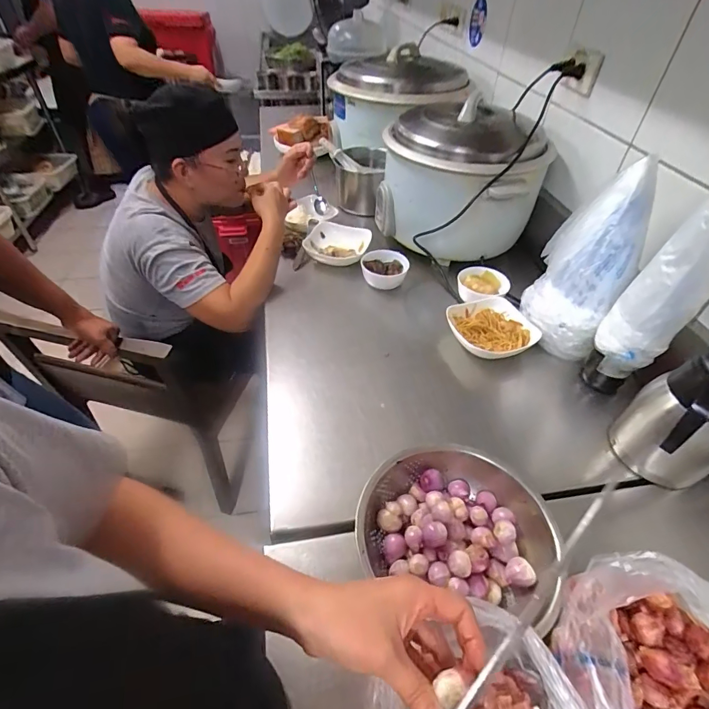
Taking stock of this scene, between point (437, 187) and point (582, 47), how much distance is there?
0.459 m

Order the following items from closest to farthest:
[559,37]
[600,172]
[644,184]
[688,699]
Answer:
[688,699] → [644,184] → [600,172] → [559,37]

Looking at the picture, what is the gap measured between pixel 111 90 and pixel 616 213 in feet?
6.587

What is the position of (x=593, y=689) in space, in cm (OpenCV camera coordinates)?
(20.6, 28.9, 35.2)

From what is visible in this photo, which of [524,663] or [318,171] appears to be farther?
[318,171]

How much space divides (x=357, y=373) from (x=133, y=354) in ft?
1.631

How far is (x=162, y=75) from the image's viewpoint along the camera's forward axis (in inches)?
60.87

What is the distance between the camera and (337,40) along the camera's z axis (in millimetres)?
1913

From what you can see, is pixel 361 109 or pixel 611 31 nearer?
pixel 611 31

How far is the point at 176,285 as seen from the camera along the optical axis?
836mm

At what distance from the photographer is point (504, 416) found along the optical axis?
0.808 metres

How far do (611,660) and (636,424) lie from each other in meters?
0.367

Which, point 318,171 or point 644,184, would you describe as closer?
point 644,184

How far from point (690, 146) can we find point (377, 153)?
75.0 cm

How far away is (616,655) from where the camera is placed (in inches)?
14.36

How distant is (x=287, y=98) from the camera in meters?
2.359

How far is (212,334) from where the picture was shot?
105.8 cm

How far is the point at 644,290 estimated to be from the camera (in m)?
0.615

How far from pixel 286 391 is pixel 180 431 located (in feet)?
2.269

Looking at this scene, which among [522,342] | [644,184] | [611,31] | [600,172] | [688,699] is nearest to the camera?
[688,699]

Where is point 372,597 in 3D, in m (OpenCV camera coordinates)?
(0.013, 0.180, 0.302)

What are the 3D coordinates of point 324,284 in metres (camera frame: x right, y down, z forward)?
(-0.071, -0.167, 0.974)

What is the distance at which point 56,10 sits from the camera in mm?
1707
